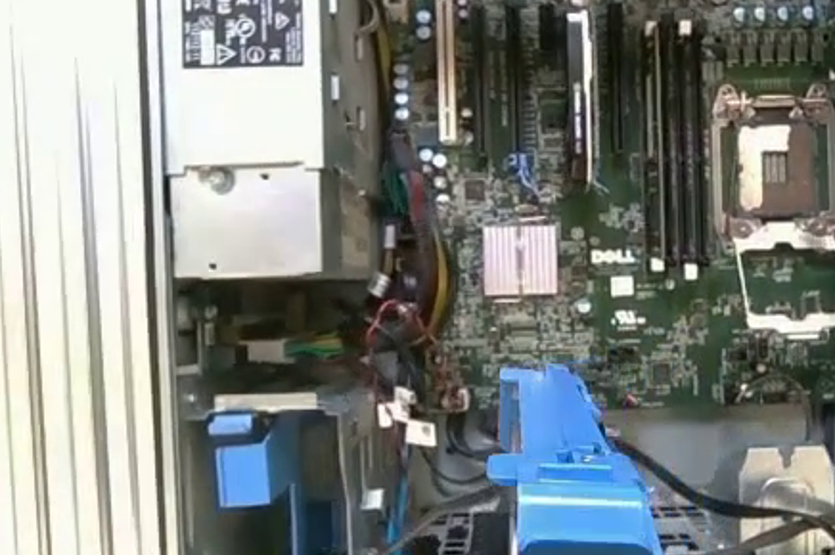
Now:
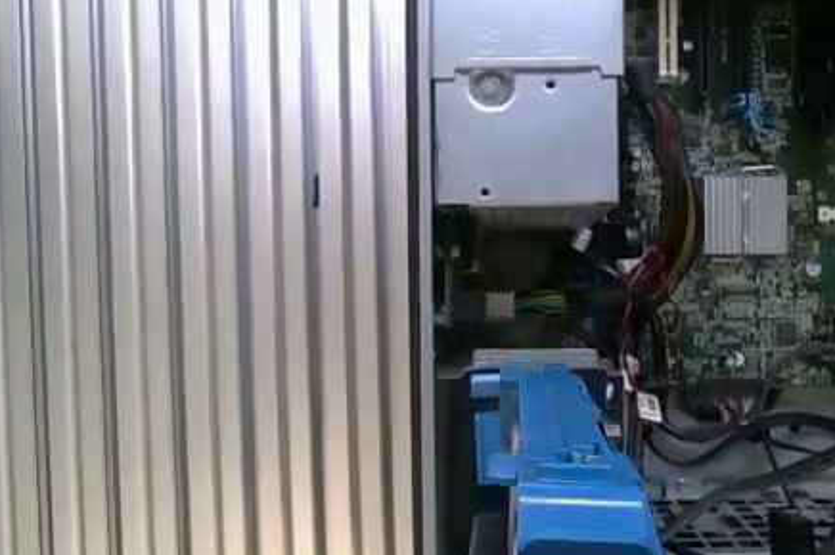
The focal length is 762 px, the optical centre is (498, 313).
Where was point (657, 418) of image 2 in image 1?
[432, 442]
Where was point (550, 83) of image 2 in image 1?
[264, 176]
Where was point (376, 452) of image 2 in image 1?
hidden
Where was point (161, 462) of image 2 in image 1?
[24, 488]
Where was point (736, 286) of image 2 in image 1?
[519, 322]
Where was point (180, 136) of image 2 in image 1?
[35, 198]
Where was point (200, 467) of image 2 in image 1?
[59, 492]
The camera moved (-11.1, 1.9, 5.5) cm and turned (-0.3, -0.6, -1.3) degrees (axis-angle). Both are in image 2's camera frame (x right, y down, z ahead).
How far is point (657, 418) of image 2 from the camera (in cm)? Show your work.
Match in image 1: (432, 442)
Lens distortion: small
With the camera's turn undone = (432, 442) rotated by (0.3, 0.6, 1.3) degrees = (437, 436)
Disparity in x = 437 − 657 = -220 px
Pixels from centre = 437 − 498 = -61 px
Depth = (focal length × move right − pixels from centre × move ahead) / disparity = (762 × (-11.1) − (-61) × 5.5) / (-220) = (-8458.2 − (-335.5)) / (-220) = -8122.7 / (-220) = 36.9 cm
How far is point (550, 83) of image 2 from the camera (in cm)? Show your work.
Match in image 1: (264, 176)
Lens distortion: small
With the camera's turn undone = (264, 176) rotated by (0.3, 0.6, 1.3) degrees = (276, 167)
Disparity in x = 276 − 550 = -274 px
Pixels from centre = 276 − 498 = -222 px
Depth = (focal length × move right − pixels from centre × move ahead) / disparity = (762 × (-11.1) − (-222) × 5.5) / (-274) = (-8458.2 − (-1221)) / (-274) = -7237.2 / (-274) = 26.4 cm
